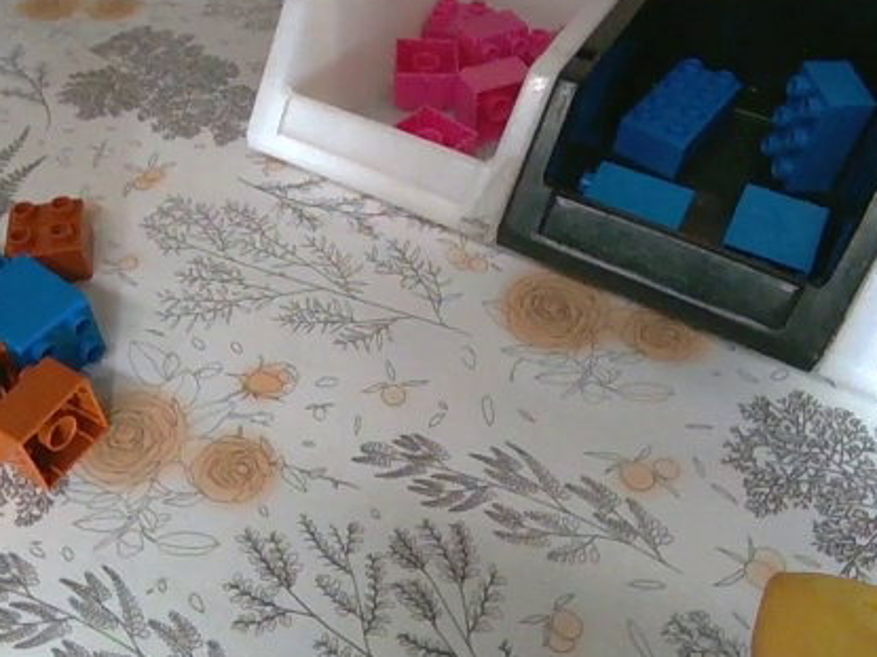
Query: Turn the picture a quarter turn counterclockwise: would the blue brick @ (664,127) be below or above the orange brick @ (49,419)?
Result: above
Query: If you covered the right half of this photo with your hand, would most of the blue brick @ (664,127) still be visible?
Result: no
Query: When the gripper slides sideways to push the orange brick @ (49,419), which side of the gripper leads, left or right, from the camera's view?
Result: left
